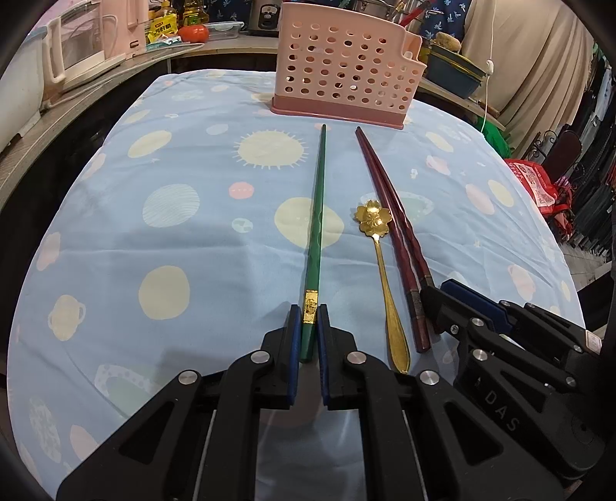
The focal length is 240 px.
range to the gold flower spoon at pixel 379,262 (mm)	154
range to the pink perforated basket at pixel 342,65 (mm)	210
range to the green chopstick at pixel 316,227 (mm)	159
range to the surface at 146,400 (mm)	82
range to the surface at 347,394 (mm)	65
